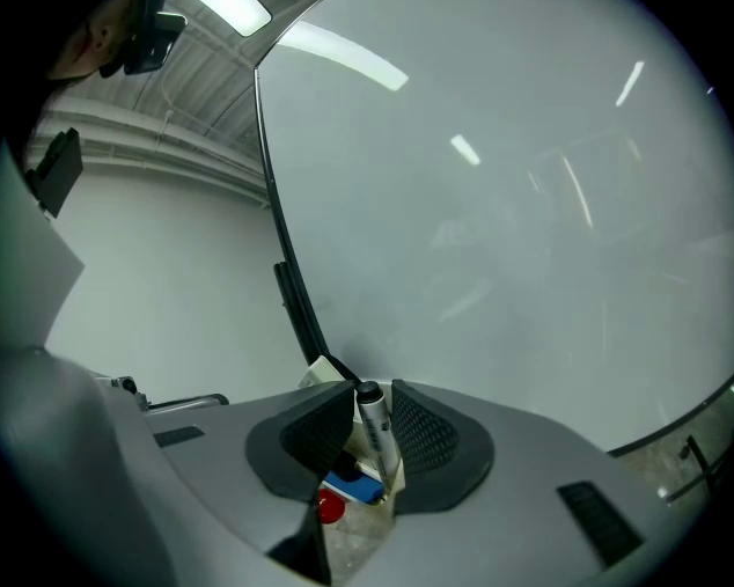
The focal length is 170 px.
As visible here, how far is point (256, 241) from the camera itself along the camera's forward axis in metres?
1.760

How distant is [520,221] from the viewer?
0.092 metres

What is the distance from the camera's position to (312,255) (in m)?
0.197

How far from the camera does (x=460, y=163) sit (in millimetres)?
103

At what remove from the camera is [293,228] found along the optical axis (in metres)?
0.205

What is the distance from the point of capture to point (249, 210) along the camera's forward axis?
175.4 cm

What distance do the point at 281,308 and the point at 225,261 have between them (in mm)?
766

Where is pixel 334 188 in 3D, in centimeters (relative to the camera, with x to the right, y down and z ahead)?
(-3.4, -10.9, 16.4)

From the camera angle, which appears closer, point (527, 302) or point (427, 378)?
point (527, 302)

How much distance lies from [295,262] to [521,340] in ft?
0.803

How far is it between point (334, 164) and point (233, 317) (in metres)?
1.612

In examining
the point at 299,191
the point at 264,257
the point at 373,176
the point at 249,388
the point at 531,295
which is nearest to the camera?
the point at 531,295

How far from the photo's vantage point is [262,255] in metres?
1.787

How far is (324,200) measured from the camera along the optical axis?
17.3 cm

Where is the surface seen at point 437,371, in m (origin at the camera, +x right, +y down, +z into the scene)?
(0.063, 0.071, 0.145)

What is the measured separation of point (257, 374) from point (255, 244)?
135.0 cm

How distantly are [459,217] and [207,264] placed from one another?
177.1 centimetres

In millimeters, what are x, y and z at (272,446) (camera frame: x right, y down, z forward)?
(-33, 53, 45)

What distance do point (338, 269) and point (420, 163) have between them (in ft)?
0.406

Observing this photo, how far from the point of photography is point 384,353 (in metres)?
0.170

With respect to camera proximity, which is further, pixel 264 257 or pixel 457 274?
pixel 264 257

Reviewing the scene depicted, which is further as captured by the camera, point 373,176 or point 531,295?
point 373,176

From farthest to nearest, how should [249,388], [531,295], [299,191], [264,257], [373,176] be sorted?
[264,257] > [249,388] > [299,191] > [373,176] > [531,295]
